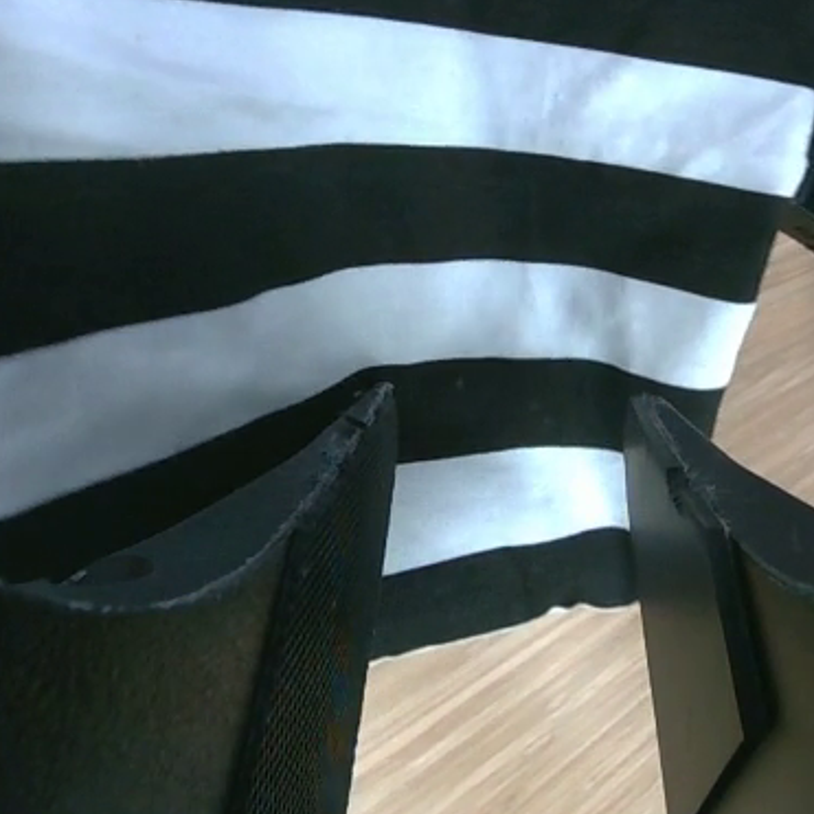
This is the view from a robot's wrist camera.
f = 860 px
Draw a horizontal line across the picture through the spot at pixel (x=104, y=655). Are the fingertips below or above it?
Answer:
above
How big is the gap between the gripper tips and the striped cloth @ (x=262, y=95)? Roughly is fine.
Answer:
about 7cm
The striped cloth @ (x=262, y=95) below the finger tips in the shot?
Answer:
no
